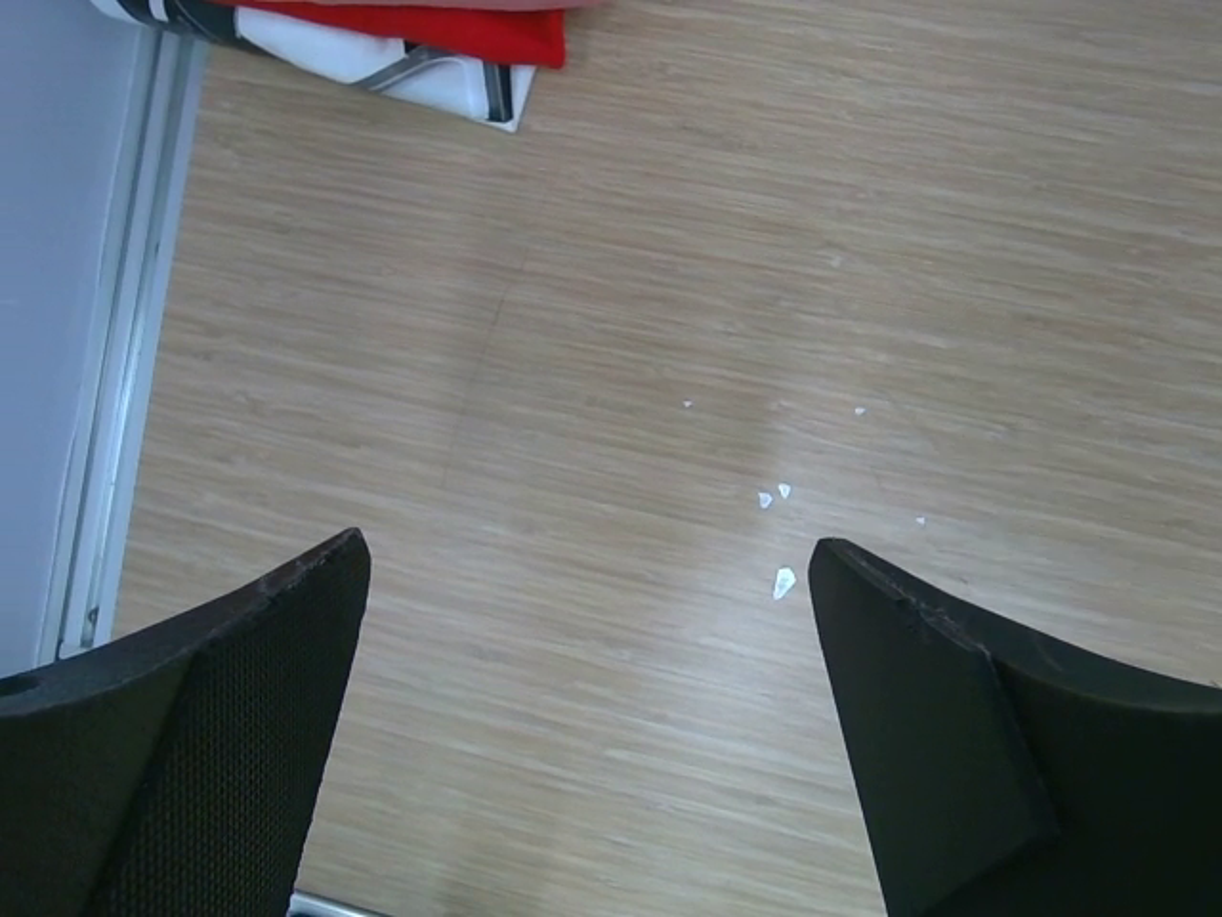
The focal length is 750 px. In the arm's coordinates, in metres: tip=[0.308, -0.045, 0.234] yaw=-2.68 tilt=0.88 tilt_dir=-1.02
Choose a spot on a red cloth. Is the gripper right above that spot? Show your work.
Red cloth: pixel (493, 37)
Spot straight below the gripper: (651, 499)
Error right in the image ≈ -0.068 m
Error up in the image ≈ 0.210 m
Image right, in the arm's axes = (cos(yaw), sin(yaw)) = (cos(-2.68), sin(-2.68)) = (-0.895, -0.445)
Image up, in the arm's axes = (-sin(yaw), cos(yaw)) = (0.445, -0.895)
Move = error right × image right + error up × image up = -0.068 × (-0.895, -0.445) + 0.210 × (0.445, -0.895) = (0.154, -0.158) m
Goal = tip + move = (0.308, -0.045) + (0.154, -0.158) = (0.462, -0.203) m
Distance to move = √(0.154² + (-0.158)²) = 0.221 m
Lined up (within 0.02 m)? 0.221 ≥ 0.02, so no
